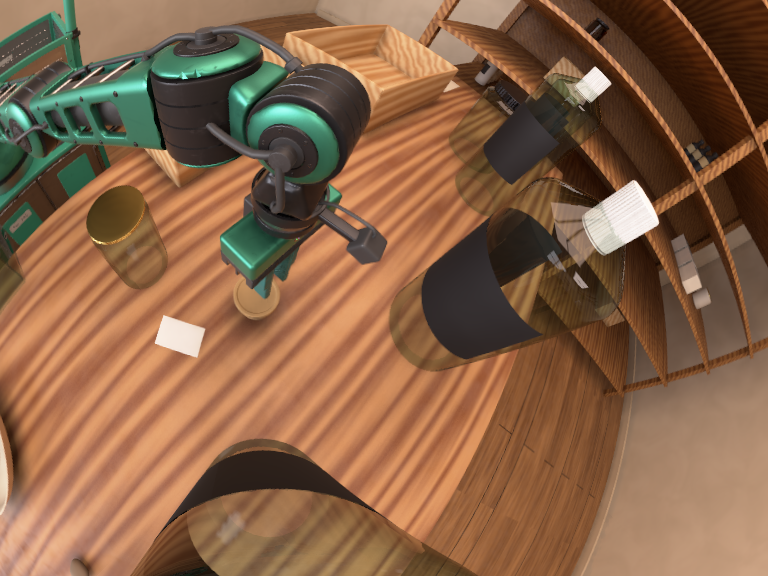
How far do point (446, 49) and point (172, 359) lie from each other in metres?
3.471

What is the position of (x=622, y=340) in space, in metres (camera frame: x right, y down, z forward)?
(2.182, 0.480, 2.116)

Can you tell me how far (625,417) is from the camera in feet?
6.650

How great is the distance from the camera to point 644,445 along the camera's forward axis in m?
1.706

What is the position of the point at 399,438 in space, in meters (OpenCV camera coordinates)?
(0.028, 0.270, 0.492)

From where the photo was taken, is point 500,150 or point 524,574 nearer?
point 500,150

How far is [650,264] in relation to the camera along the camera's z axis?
2.153 meters

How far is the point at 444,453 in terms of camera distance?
0.513 metres

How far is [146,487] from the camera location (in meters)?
0.286

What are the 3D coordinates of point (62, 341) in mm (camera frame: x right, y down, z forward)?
(-548, 91, 294)

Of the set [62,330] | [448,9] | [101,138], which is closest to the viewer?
[101,138]

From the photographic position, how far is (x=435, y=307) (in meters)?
0.428

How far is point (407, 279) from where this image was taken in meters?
0.629

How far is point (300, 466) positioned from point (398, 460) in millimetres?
301

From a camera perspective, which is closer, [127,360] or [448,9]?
[127,360]

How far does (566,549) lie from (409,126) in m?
2.808

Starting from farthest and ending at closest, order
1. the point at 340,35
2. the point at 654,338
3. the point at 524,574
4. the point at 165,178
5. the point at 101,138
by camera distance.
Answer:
1. the point at 654,338
2. the point at 524,574
3. the point at 340,35
4. the point at 165,178
5. the point at 101,138

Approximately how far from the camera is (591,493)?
5.255 ft

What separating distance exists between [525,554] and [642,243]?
115.93 inches

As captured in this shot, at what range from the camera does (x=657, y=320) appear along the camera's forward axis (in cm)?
174.5

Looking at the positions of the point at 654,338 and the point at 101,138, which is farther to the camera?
the point at 654,338

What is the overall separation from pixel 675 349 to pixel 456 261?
3.389 metres

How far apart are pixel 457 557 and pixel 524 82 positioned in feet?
7.668
